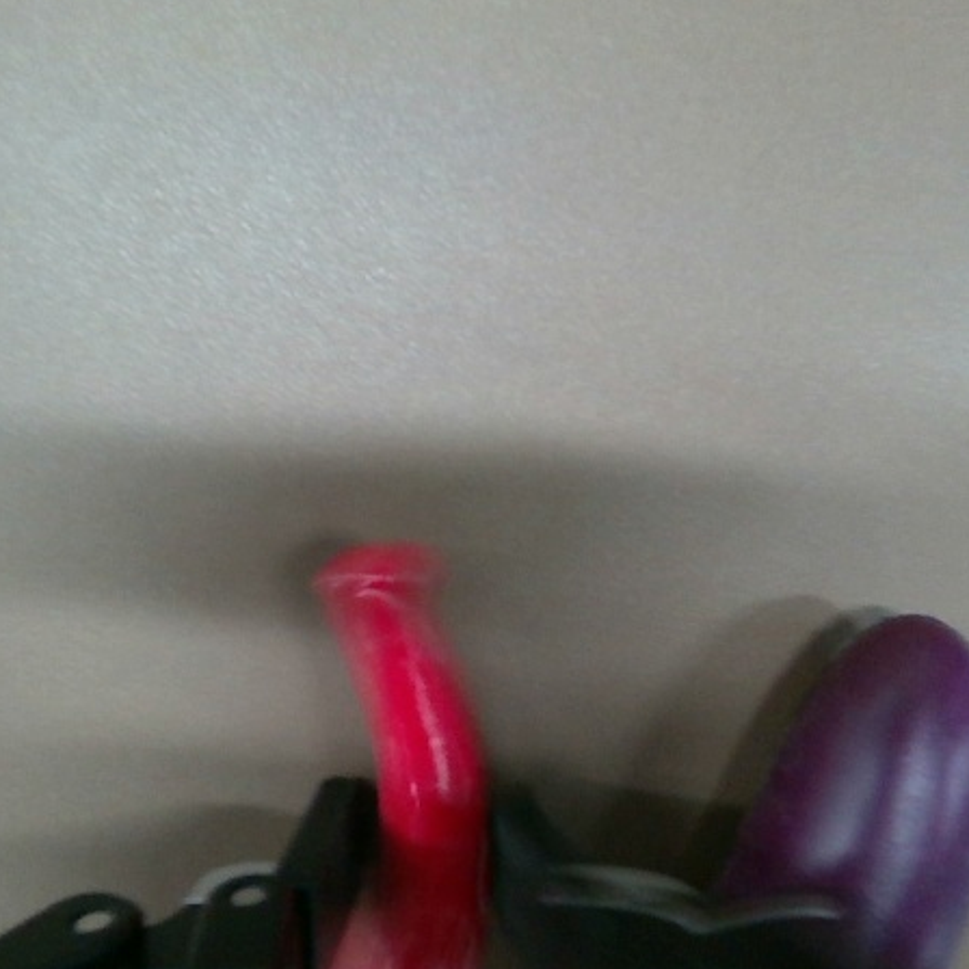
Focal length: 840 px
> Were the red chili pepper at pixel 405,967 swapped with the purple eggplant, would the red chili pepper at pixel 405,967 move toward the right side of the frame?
yes
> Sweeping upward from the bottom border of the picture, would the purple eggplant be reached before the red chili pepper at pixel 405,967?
no
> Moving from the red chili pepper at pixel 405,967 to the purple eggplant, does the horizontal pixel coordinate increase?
yes
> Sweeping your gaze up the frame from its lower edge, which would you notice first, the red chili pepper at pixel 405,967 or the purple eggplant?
the red chili pepper
